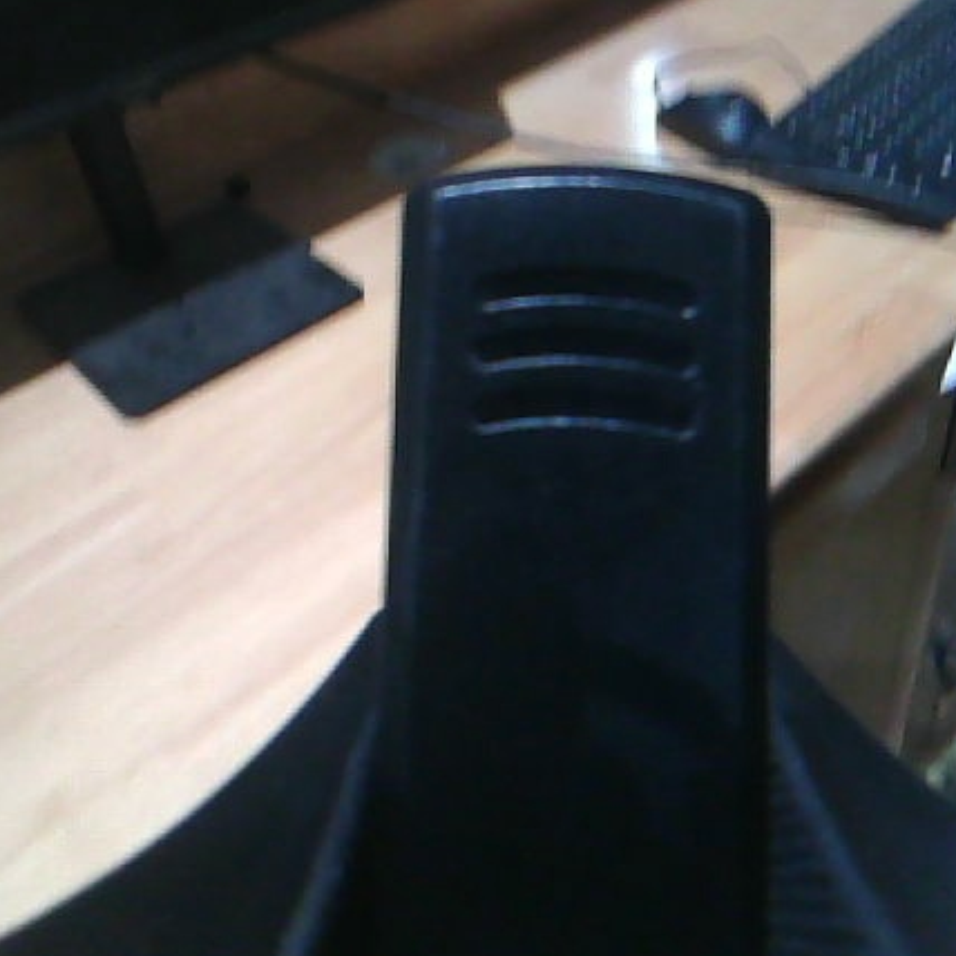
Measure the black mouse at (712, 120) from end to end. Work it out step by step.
Actual size ≈ 4.9 cm
Opposite edges: (699, 144), (730, 89)
Size in pixels = √((730 − 699)² + (144 − 89)²) = 63 px
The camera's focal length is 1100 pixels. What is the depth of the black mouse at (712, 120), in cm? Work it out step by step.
Distance from the camera = focal length × actual size / size in pixels = 1100 × 4.9 / 63 = 85.6 cm
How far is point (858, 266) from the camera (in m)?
0.69
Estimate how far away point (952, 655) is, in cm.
103.2
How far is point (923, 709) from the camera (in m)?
1.08
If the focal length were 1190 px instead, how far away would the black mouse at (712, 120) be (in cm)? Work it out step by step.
Distance from the camera = focal length × actual size / size in pixels = 1190 × 4.9 / 63 = 92.6 cm
